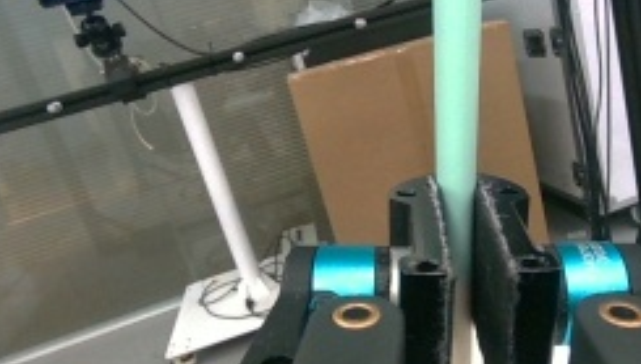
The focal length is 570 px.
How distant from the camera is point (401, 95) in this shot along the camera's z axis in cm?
196.7

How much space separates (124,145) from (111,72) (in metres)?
1.635

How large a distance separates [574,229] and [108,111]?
6.705ft

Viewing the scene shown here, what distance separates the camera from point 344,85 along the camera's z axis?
1.926 m

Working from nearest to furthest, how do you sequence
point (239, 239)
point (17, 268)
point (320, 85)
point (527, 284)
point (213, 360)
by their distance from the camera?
point (527, 284)
point (320, 85)
point (213, 360)
point (239, 239)
point (17, 268)

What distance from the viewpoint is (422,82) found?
196.7 centimetres

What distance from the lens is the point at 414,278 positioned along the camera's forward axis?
7.8 centimetres

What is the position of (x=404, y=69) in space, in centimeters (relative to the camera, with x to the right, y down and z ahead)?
(29.2, -38.5, 194.7)

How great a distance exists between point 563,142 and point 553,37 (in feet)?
1.409

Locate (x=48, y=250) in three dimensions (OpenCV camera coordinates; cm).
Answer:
(-119.9, 30.8, 268.5)

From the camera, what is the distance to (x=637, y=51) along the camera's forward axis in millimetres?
1174

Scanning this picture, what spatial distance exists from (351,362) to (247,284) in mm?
2346

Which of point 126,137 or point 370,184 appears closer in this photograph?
point 370,184

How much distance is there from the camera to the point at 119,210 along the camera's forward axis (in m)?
2.689

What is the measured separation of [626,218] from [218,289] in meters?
1.711

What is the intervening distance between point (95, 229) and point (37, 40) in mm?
823

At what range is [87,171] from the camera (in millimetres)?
2640

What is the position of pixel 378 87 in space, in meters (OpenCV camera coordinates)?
(0.202, -0.321, 1.949)

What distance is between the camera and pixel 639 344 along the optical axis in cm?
6.0

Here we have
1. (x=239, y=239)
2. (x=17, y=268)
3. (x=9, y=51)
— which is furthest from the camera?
(x=17, y=268)

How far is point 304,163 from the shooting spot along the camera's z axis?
2.736m

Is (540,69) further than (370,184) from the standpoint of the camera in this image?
Yes

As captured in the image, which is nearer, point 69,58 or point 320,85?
point 320,85
